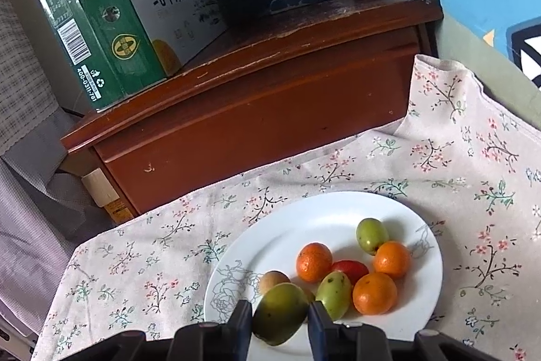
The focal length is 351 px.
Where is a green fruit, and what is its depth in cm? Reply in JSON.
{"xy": [280, 313], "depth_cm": 13.8}
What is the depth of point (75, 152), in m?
0.41
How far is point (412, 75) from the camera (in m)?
0.33
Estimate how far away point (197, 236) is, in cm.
41.4
